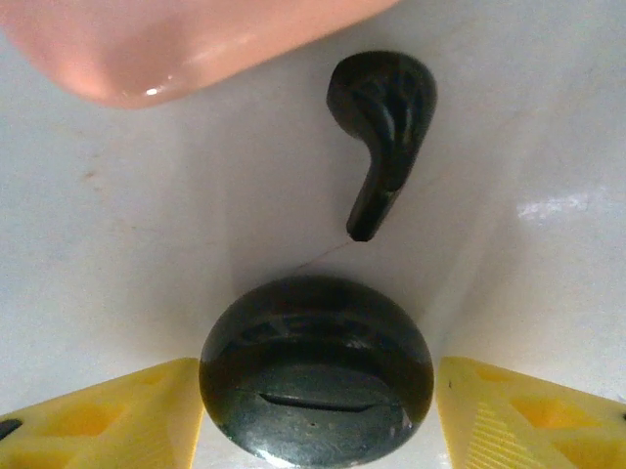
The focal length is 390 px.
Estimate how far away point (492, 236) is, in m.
0.07
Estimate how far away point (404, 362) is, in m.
0.07
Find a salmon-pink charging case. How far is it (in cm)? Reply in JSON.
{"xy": [147, 49], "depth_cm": 4.5}
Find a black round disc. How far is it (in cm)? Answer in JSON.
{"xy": [316, 366], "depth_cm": 6.9}
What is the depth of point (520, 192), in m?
0.07
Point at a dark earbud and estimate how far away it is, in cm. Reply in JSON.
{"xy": [381, 127], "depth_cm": 5.5}
